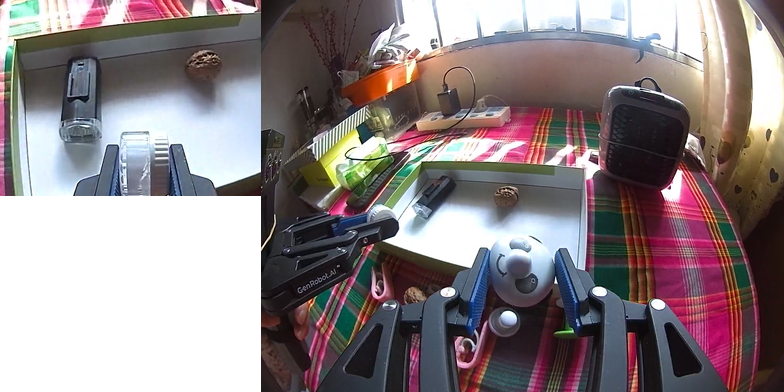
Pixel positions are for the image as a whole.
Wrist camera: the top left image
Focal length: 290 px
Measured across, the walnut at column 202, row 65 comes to 3 centimeters.
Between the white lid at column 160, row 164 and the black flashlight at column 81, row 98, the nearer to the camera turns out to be the white lid.
